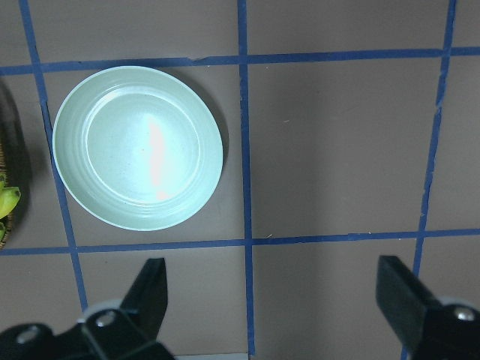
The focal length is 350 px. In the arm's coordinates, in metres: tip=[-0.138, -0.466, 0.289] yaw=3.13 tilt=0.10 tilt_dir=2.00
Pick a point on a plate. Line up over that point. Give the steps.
Plate: at (139, 150)
Spot straight below the gripper: (250, 142)
Gap right in the image ≈ -0.138 m
Gap up in the image ≈ -0.006 m
Image right, in the arm's axes = (cos(yaw), sin(yaw)) = (cos(3.13), sin(3.13)) = (-1.000, 0.012)
Image up, in the arm's axes = (-sin(yaw), cos(yaw)) = (-0.012, -1.000)
Move = gap right * image right + gap up * image up = -0.138 * (-1.000, 0.012) + (-0.006) * (-0.012, -1.000) = (0.138, 0.004) m
Goal = tip + move = (-0.138, -0.466) + (0.138, 0.004) = (0.000, -0.462) m
Length of the move = sqrt(0.138^2 + 0.004^2) = 0.138 m
Lined up before moving (within 0.02 m)? 0.138 >= 0.02, so no
